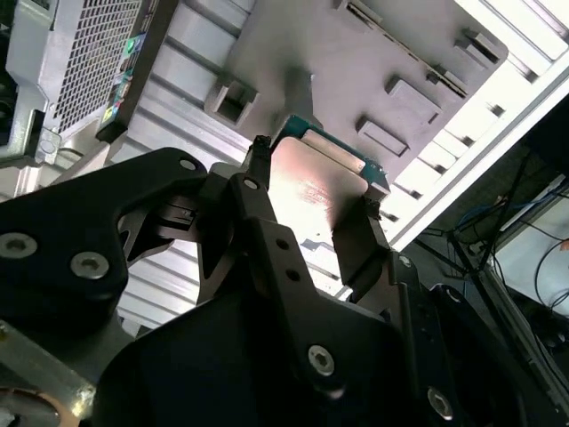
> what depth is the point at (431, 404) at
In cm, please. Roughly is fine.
7
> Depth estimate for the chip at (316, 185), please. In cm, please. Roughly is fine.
14
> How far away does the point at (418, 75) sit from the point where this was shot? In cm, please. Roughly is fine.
33
